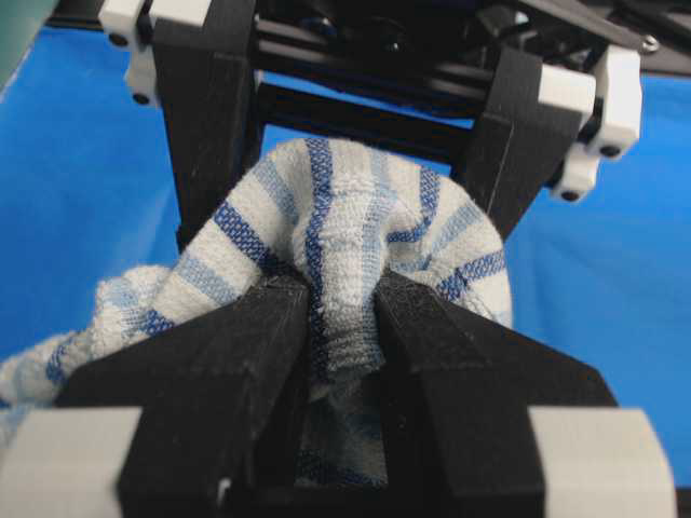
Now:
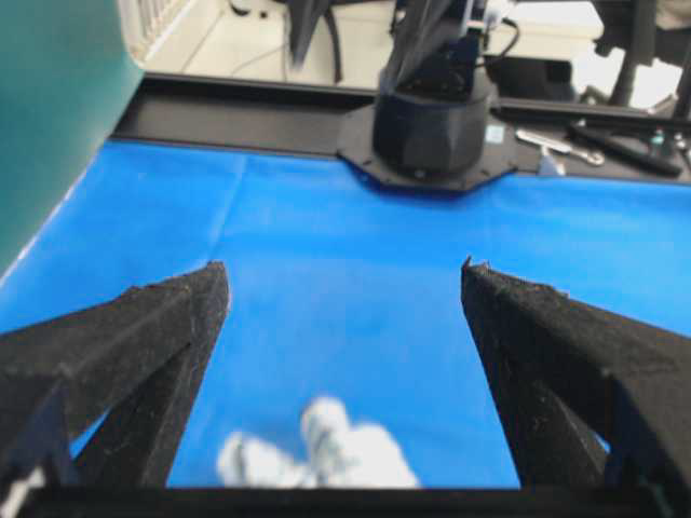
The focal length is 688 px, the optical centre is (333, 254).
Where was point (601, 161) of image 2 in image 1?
[656, 47]
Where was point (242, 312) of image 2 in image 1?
hidden
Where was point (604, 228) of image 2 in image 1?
[662, 143]
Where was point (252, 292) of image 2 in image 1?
hidden
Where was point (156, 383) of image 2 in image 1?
on the gripper
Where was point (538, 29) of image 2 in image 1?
out of view
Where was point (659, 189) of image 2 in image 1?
out of view
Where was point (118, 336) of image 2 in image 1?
on the gripper
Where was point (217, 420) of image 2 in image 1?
hidden
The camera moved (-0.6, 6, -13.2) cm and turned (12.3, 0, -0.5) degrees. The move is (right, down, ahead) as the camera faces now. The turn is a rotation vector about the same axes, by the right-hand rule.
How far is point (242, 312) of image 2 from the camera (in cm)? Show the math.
In image 1: hidden, so can't triangulate
Depth ≈ 59.5 cm
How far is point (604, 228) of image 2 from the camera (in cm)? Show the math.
In image 1: (662, 143)
Lens distortion: small
Without the rotation = (662, 143) rotated by (-12.3, 0, 0.5) degrees = (659, 295)
Parallax in y = 295 - 228 = 67 px
Pixels from centre = 295 - 254 = 41 px
Depth = (focal length · move down - pixels from centre · move ahead) / parallax = (688 · 6 - 41 · (-13.2)) / 67 = (4128 - (-541.2)) / 67 = 4669.2 / 67 = 69.7 cm
